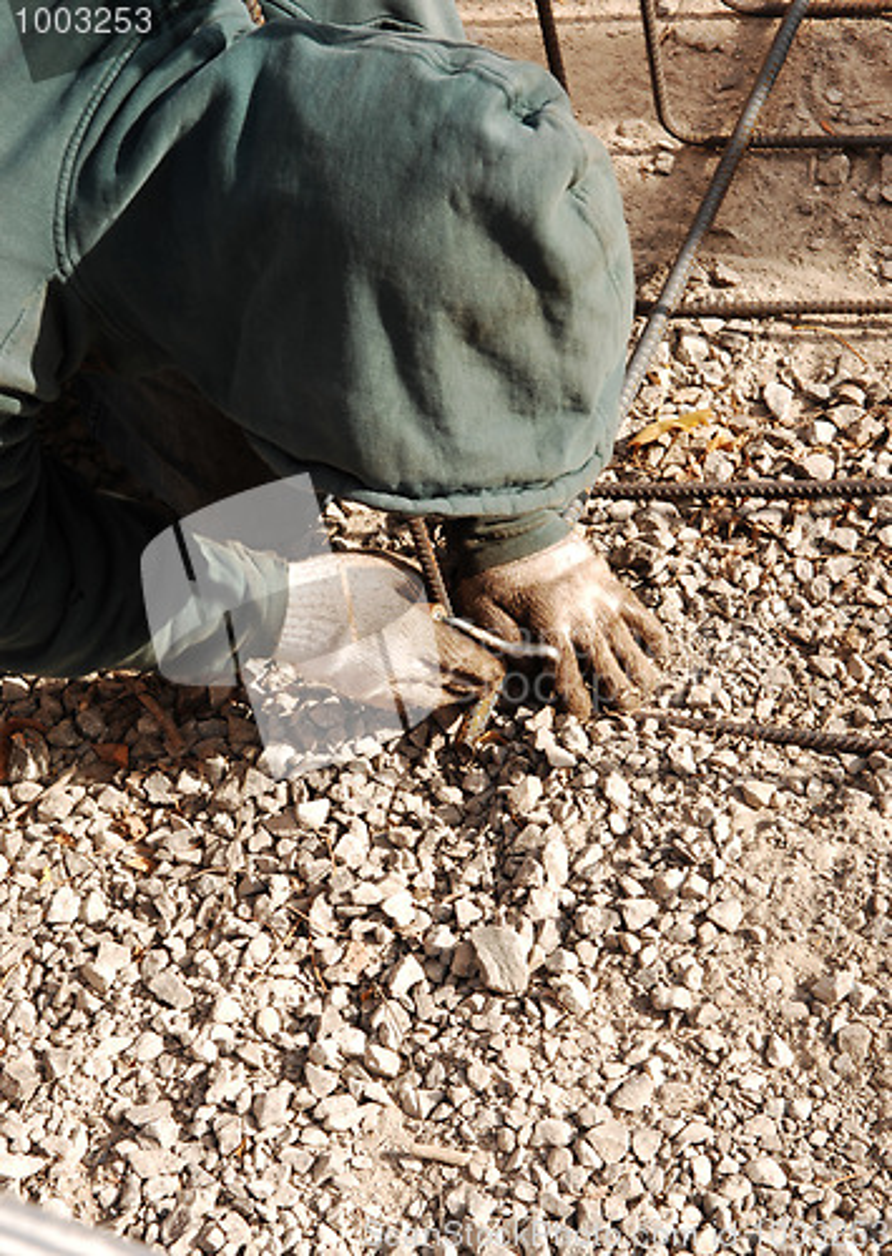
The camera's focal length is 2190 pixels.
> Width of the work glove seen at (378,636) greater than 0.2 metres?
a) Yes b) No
b
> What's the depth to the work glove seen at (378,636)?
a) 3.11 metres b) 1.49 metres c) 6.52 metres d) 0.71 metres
b
